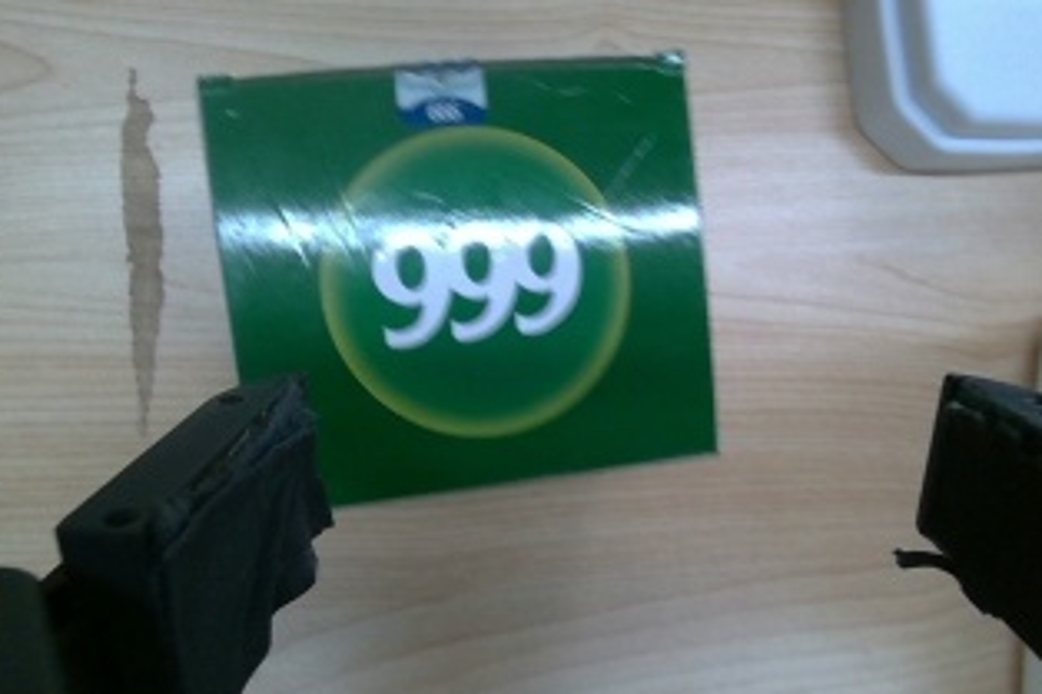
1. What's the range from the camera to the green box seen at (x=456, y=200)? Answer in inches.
The depth is 4.9 inches.
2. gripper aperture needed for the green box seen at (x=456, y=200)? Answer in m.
Roughly 0.083 meters.
